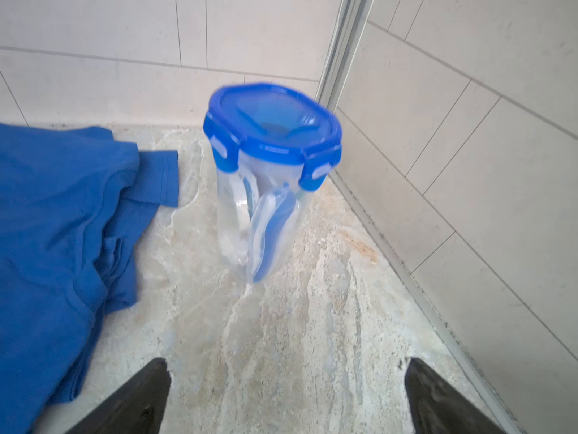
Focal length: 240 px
Q1. Could you estimate how far the blue cloth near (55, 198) is from the fingertips of the gripper? Roughly is fine.
A1. 279 mm

